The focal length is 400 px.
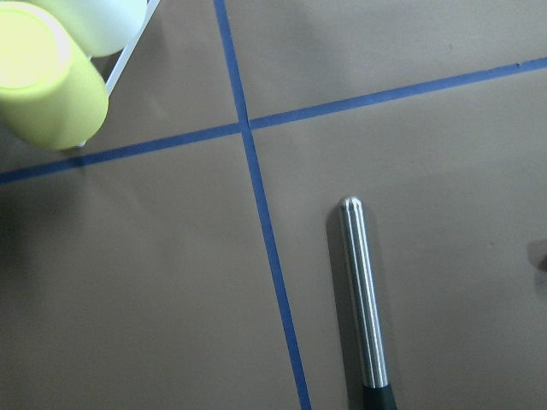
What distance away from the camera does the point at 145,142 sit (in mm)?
370

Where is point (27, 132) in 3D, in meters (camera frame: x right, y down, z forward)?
(-0.160, -0.048, 0.258)

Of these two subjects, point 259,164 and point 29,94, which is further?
point 259,164

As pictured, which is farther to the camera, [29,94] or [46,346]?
[46,346]

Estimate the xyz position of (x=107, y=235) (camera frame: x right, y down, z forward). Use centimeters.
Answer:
(-15.6, 2.6, 37.1)

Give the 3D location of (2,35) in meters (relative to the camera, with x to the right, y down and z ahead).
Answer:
(-0.145, -0.092, 0.211)

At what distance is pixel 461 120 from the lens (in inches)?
14.79

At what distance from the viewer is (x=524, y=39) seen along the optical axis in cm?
37.5

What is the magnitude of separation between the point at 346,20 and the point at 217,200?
206 millimetres

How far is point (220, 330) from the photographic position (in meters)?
0.376

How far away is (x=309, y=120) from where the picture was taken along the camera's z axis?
1.222 ft

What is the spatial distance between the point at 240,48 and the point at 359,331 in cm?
28.4

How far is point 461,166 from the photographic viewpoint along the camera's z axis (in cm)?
37.7

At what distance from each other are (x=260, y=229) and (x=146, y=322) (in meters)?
0.138

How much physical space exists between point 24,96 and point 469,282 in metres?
0.386

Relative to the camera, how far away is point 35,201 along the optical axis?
1.210 ft

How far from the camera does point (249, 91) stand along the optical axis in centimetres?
37.1

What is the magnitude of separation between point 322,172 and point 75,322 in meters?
0.271

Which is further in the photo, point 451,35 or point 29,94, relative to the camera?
point 451,35

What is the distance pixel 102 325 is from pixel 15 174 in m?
0.161

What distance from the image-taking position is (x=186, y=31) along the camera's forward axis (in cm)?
36.7
